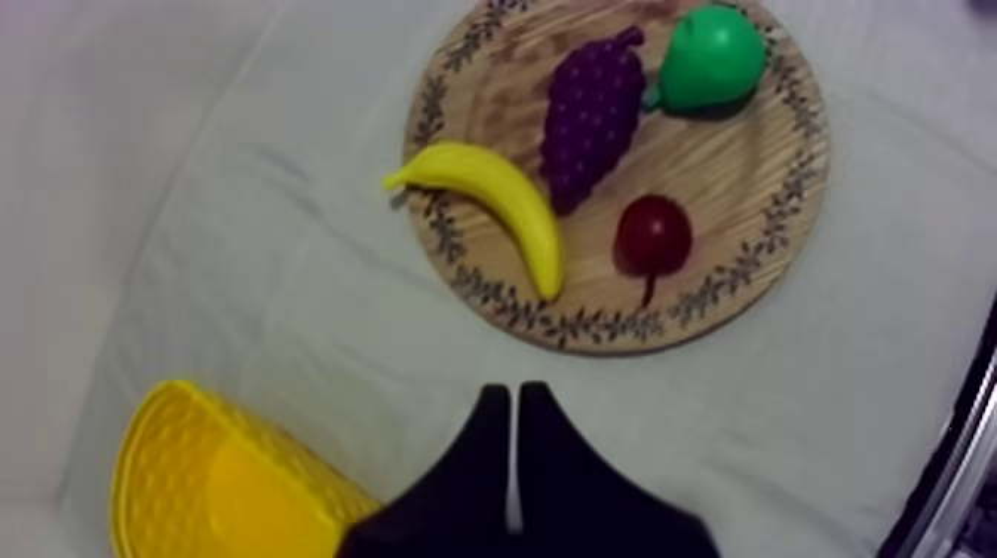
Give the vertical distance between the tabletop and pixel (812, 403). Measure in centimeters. 0.0 centimetres.
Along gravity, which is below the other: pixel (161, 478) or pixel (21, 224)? Pixel (161, 478).
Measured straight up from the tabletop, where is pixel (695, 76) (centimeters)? 4.7 centimetres.
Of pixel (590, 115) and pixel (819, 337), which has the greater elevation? Pixel (590, 115).
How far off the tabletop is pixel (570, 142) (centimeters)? 4.5 centimetres.
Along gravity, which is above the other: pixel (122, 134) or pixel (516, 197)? Pixel (122, 134).
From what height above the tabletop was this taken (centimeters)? 40.1 centimetres.
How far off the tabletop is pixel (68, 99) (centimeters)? 16.1 centimetres.
